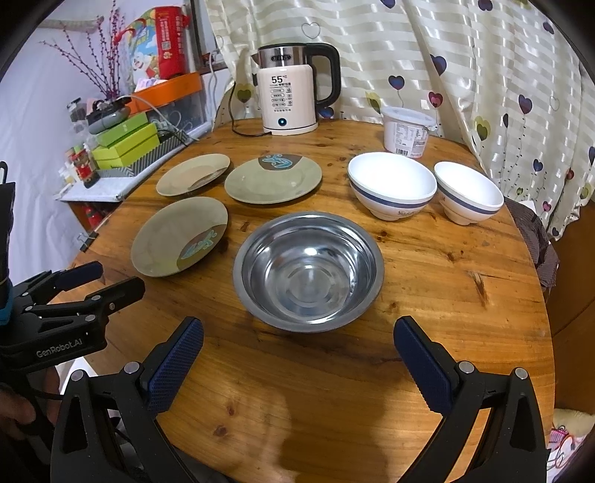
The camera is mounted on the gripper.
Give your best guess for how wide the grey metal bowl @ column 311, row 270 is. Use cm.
12.6
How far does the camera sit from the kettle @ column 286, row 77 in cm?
39.8
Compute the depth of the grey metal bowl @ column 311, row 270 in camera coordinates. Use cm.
23.3
